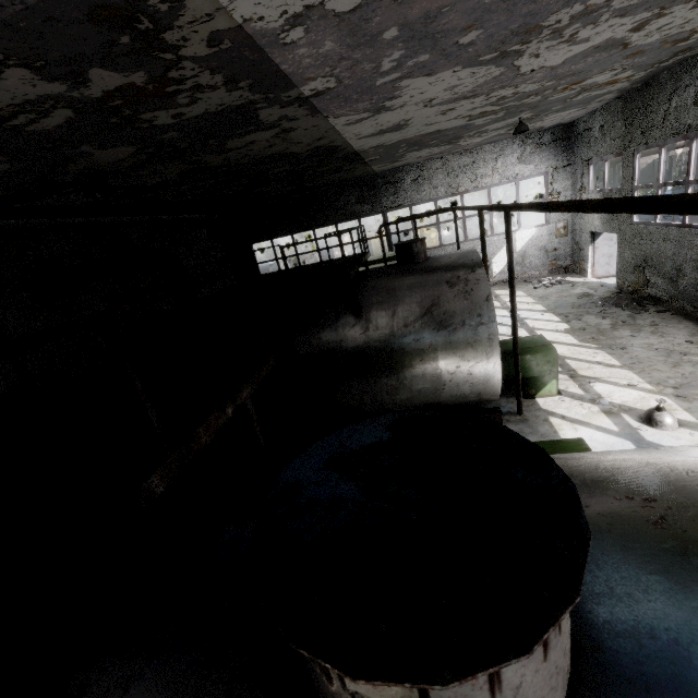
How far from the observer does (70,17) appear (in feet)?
9.46

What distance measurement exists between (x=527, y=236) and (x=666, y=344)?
10.2 meters

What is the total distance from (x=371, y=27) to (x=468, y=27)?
153 centimetres

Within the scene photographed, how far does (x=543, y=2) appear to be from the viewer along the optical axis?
4.47 meters

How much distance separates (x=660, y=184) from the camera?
10984mm

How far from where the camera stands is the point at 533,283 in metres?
17.8

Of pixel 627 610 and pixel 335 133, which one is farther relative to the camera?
pixel 335 133

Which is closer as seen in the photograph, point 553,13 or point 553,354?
point 553,13

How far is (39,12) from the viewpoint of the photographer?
276 centimetres

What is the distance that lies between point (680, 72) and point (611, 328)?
7.12 metres

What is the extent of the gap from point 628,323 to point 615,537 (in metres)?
12.9

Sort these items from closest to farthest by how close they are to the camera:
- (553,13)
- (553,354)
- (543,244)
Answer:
1. (553,13)
2. (553,354)
3. (543,244)

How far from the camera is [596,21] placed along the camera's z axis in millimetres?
5434

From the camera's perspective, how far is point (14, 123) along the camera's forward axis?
14.4ft

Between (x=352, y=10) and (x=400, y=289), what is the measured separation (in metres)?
4.41

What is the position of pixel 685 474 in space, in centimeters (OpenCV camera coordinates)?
(133, 50, 138)

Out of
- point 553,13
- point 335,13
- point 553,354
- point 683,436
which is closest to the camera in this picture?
point 335,13

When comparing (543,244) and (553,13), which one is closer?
(553,13)

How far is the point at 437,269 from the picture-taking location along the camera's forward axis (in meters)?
7.32

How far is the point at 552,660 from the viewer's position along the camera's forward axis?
0.68 metres

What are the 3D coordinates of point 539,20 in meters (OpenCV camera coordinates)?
(2.69, -4.65, 4.94)

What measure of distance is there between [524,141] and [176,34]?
58.2ft

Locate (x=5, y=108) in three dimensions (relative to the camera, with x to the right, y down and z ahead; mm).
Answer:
(-3925, -2752, 3994)
